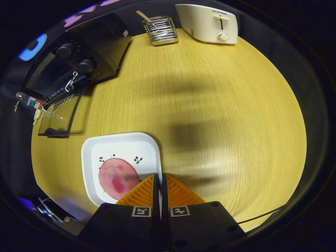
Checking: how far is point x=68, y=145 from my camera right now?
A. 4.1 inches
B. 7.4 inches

B. 7.4 inches

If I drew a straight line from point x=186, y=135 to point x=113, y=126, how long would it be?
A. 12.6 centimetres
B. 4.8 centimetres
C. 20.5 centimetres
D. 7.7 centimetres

A. 12.6 centimetres

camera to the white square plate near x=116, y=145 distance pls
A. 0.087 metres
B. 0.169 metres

B. 0.169 metres

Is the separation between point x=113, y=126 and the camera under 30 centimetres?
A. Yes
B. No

A. Yes

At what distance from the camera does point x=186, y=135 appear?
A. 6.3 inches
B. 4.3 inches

A. 6.3 inches

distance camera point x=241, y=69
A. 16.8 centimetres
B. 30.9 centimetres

A. 16.8 centimetres

